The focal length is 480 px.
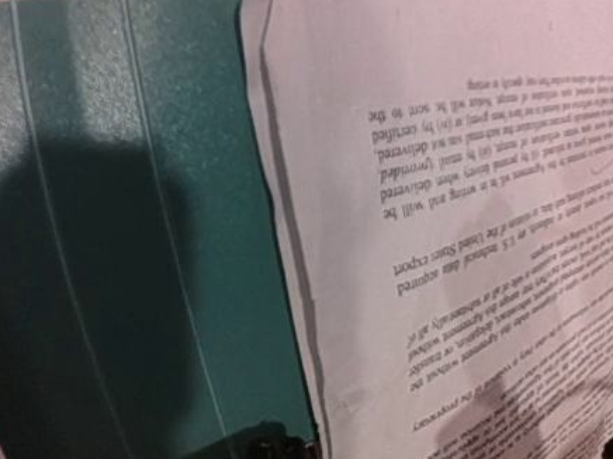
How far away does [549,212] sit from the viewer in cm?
14.6

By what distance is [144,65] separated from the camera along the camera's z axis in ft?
0.265

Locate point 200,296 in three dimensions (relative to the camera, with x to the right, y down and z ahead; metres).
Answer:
(-0.020, 0.013, 0.089)

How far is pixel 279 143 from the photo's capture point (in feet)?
0.313

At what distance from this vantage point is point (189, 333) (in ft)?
0.288

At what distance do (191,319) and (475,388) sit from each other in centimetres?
8.9

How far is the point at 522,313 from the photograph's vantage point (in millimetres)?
141

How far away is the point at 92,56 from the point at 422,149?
0.257 feet

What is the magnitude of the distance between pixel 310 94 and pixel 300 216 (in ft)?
0.085

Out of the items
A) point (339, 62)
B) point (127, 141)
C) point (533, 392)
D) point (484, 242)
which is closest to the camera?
point (127, 141)

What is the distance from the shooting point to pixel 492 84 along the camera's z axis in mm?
129

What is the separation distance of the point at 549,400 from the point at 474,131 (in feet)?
0.345

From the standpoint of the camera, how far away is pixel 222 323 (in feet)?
0.299

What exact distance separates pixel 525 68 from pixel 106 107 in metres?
0.126

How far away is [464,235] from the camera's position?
0.407 ft

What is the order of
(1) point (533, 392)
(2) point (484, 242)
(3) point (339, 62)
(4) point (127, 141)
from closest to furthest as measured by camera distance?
(4) point (127, 141) < (3) point (339, 62) < (2) point (484, 242) < (1) point (533, 392)

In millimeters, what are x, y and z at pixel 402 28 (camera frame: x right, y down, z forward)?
(25, -50, 111)

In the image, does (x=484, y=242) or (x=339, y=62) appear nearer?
(x=339, y=62)

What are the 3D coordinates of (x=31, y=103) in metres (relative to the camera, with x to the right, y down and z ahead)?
(-0.047, -0.022, 0.071)

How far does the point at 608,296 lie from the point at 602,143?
64mm

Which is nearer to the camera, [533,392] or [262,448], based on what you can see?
[262,448]

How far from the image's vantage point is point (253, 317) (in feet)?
0.310
